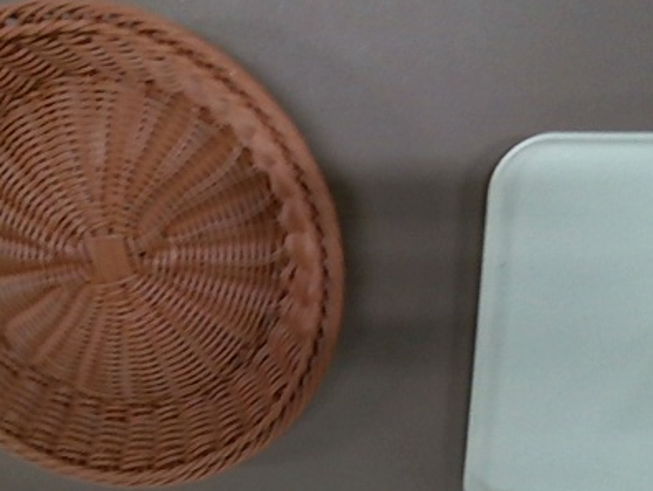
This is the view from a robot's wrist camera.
Could you estimate how far the spot at pixel 255,480 is from the camera? Answer in a sentence.
It's 46 cm away.
Could you estimate how far the spot at pixel 471,52 is from the camera? Answer in a sentence.
It's 37 cm away.
Could you estimate how far the spot at pixel 564,90 is from the camera? Answer in a sentence.
It's 37 cm away.
Could you estimate how far the spot at pixel 424,394 is from the camera? Answer in a sentence.
It's 43 cm away.
Could you estimate how far the spot at pixel 111,470 is from the camera? Answer in a sentence.
It's 41 cm away.
